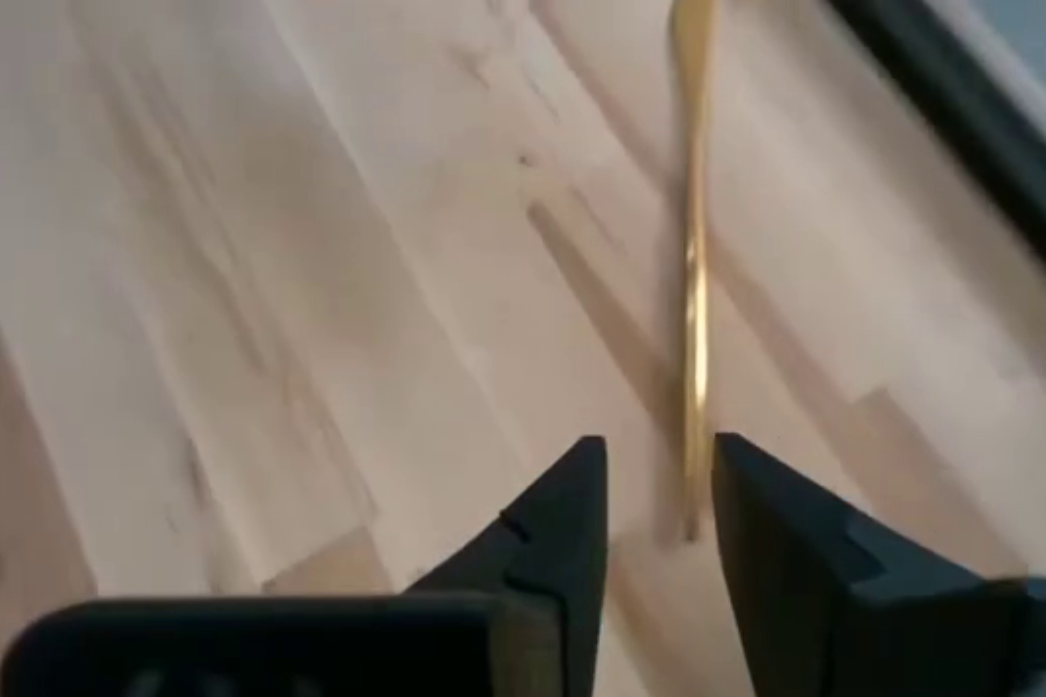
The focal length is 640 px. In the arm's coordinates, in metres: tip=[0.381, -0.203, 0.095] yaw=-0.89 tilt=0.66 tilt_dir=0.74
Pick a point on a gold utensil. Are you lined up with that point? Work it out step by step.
Gold utensil: at (696, 49)
Where the gripper would land if lowered vertically: (648, 500)
Gap right in the picture: about 0.022 m
Gap up in the picture: about 0.169 m
Picture right, in the arm's axes = (cos(yaw), sin(yaw)) = (cos(-0.89), sin(-0.89)) = (0.629, -0.777)
Picture up, in the arm's axes = (-sin(yaw), cos(yaw)) = (0.777, 0.629)
Move = gap right * picture right + gap up * picture up = 0.022 * (0.629, -0.777) + 0.169 * (0.777, 0.629) = (0.145, 0.089) m
New position = tip + move = (0.381, -0.203) + (0.145, 0.089) = (0.526, -0.114) m
Distance to move = sqrt(0.145^2 + 0.089^2) = 0.170 m
Lined up (within 0.02 m)? 0.170 >= 0.02, so no
